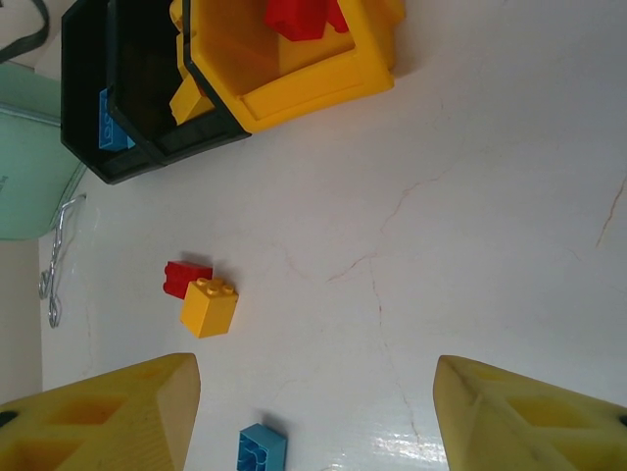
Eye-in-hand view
Where should a robot be, left or right of the yellow brick near (210, 303), to push it away from the side edge of the picture it's nearest?
left
Cropping away the half of the image without the yellow brick near (210, 303), which half would be kept, left or right?
left
Sliding a ruler held flat across the picture from its top edge downward, which of the yellow brick near (210, 303) or the blue lego near (262, 445) does the ruler reach first?
the yellow brick
